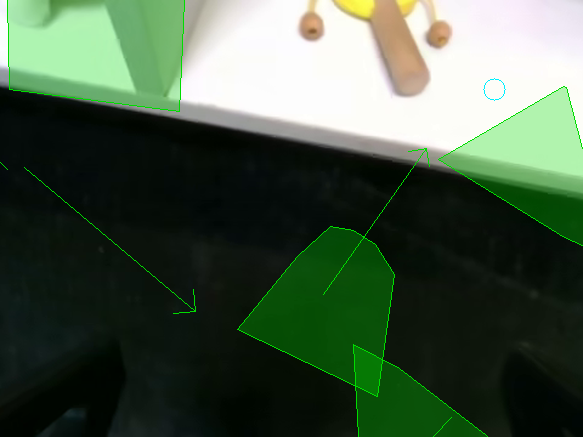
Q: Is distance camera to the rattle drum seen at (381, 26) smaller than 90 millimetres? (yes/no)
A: No
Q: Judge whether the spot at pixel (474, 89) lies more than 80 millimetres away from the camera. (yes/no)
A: Yes
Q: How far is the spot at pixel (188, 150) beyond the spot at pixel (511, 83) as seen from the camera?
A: About 67 millimetres further away.
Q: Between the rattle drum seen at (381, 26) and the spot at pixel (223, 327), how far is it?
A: I get 178 millimetres.
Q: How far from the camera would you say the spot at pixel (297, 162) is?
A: I'd say 269 millimetres.
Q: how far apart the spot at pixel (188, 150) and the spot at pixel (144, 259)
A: Best guess: 78 millimetres.
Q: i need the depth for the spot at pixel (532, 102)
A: Looks like 195 millimetres.
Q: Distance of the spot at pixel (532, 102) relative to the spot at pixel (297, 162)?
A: Around 141 millimetres.
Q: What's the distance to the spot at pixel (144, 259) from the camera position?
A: 234 millimetres from the camera.
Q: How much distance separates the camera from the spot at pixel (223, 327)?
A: Somewhere near 222 millimetres.
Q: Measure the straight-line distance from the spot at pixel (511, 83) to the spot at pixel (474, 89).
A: Around 23 millimetres.
